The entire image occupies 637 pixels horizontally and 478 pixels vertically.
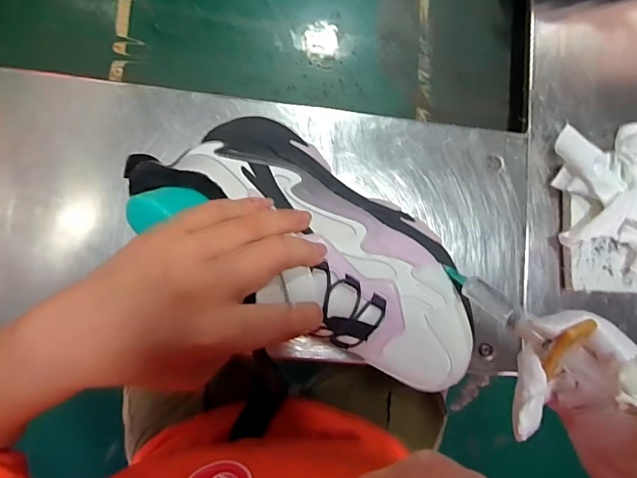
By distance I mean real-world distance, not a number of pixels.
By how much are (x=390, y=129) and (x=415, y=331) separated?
201mm

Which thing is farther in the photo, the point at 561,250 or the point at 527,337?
the point at 561,250

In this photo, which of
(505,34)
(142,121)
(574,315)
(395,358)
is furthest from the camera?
(505,34)

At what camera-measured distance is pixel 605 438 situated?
0.917 feet

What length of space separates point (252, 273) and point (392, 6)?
1.251 ft

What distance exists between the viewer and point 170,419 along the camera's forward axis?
0.509 m

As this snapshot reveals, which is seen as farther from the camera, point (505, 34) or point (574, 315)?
point (505, 34)

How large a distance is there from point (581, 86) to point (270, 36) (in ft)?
1.072

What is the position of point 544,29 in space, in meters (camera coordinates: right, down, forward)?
(0.236, -0.218, 0.453)

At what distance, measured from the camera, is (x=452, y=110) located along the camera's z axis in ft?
1.549

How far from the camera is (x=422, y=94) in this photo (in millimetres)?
464

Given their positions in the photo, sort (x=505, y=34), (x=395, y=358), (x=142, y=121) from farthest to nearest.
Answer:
(x=505, y=34)
(x=142, y=121)
(x=395, y=358)

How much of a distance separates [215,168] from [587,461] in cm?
32.0

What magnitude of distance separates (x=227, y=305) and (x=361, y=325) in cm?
12.0

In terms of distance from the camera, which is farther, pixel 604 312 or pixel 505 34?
pixel 505 34

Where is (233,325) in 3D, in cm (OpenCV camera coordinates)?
(-4.2, 4.3, 21.7)

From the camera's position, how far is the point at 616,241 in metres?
0.418

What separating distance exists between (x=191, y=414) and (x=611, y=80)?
1.948ft

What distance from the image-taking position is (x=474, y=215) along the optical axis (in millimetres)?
423

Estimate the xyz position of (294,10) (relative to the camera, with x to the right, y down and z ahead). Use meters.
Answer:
(-0.026, -0.239, 0.457)

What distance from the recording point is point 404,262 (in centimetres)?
31.7

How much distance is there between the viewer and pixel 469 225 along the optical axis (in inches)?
16.59

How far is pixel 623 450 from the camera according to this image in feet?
0.882
